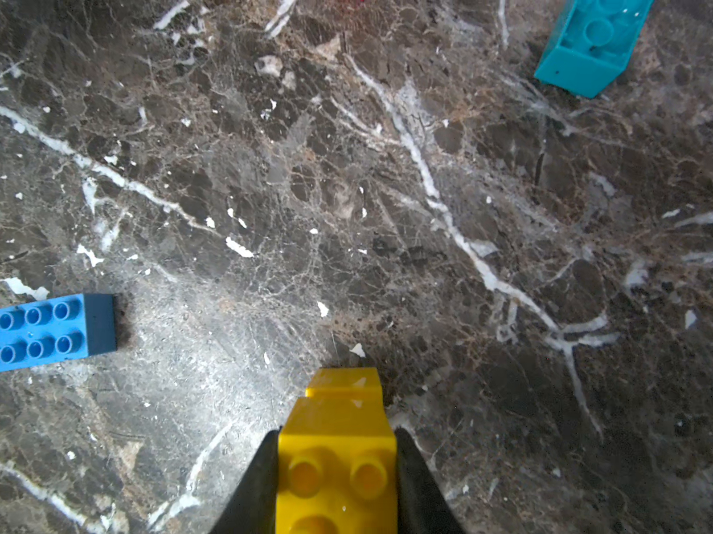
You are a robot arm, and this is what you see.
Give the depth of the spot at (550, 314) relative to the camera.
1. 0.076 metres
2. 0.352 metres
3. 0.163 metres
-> 3
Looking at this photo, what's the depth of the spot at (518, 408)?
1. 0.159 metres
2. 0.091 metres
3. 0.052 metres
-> 1
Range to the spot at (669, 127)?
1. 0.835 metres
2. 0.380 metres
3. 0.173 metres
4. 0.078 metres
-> 3
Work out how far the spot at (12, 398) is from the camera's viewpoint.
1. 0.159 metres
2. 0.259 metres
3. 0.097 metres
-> 1
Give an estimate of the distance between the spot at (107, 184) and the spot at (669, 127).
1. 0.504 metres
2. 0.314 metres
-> 2
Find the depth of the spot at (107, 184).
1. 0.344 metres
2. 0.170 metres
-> 2
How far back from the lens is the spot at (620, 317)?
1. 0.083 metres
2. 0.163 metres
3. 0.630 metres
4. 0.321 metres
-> 2
